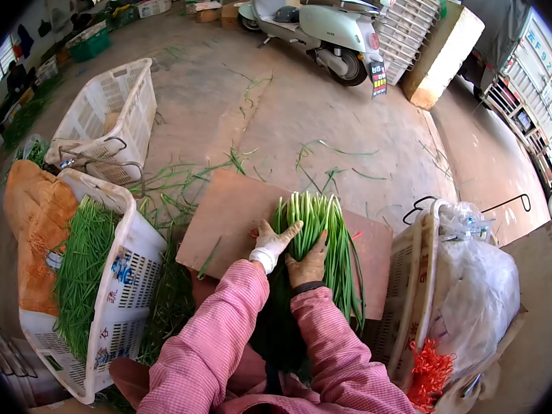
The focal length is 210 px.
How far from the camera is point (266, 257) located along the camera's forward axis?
39.0cm

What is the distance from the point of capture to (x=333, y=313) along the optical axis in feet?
1.19

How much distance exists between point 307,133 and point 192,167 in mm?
652

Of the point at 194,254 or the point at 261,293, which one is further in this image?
the point at 194,254

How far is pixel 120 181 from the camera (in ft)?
2.64

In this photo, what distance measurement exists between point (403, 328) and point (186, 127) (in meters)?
1.28

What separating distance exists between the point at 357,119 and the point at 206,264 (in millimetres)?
1312

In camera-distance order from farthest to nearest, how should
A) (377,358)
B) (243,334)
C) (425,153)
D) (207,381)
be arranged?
(425,153) > (377,358) > (243,334) > (207,381)

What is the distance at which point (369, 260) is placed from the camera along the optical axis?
0.56 meters

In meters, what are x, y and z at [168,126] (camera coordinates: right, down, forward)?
(-0.609, -0.455, 1.019)

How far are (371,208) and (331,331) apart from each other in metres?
0.80

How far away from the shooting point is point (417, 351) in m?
0.33

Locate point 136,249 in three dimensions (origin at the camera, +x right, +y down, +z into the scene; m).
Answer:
(-0.402, 0.121, 0.502)

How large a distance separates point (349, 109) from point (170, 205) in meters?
1.30

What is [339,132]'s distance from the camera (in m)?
1.19

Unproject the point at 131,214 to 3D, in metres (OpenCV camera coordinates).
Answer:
(-0.356, 0.017, 0.431)

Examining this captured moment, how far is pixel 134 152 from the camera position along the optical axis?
0.76 metres

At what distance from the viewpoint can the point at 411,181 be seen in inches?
44.51

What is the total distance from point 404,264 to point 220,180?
65.4 cm

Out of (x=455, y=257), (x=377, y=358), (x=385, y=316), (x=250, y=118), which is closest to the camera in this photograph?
(x=455, y=257)

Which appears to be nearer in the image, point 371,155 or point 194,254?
point 194,254

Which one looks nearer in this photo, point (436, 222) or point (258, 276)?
point (258, 276)

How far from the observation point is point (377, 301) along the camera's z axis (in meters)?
0.50
